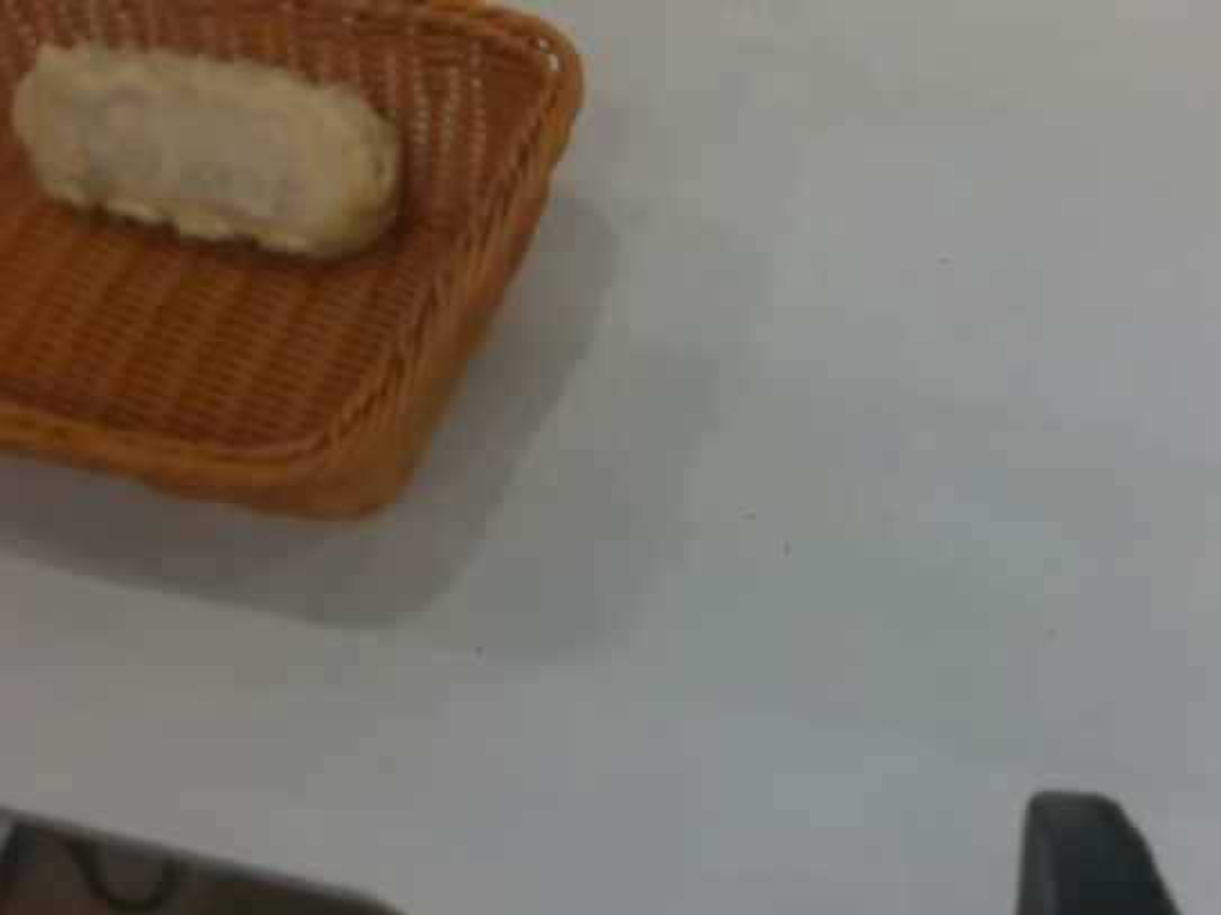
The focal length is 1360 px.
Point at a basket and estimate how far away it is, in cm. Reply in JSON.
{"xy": [270, 383], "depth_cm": 49.3}
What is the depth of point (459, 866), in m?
0.419
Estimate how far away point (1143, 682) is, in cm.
44.4
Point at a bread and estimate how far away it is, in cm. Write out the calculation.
Pixel: (205, 147)
Edges: (191, 236), (220, 61)
Apparent span = sqrt((220 - 191)^2 + (236 - 61)^2) = 177 px
Actual span ≈ 6.4 cm
Depth = focal length * actual span / apparent span = 1360 * 6.4 / 177 = 49.2 cm
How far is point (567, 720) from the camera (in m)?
0.441
